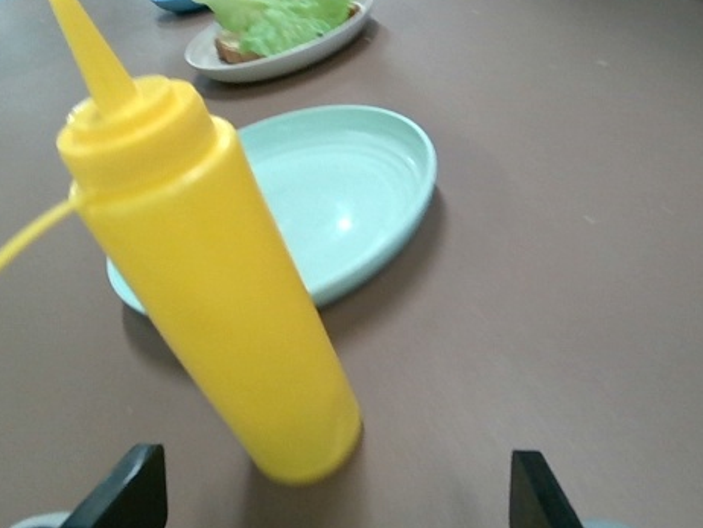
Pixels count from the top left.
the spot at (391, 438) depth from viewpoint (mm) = 232
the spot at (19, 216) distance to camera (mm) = 484
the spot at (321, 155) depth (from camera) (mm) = 397
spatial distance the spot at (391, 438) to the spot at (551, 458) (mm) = 61
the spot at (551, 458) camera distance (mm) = 207
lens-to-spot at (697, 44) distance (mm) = 388
